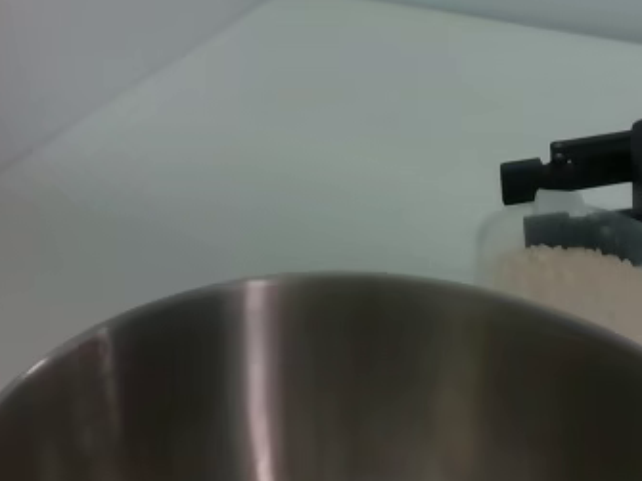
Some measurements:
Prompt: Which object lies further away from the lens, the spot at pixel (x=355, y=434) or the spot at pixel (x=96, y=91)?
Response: the spot at pixel (x=96, y=91)

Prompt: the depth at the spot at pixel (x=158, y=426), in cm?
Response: 35.9 cm

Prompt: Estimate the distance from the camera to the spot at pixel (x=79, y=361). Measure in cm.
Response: 33.5 cm

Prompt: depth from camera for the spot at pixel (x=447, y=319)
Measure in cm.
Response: 38.2 cm

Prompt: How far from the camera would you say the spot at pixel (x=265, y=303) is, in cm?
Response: 37.4 cm

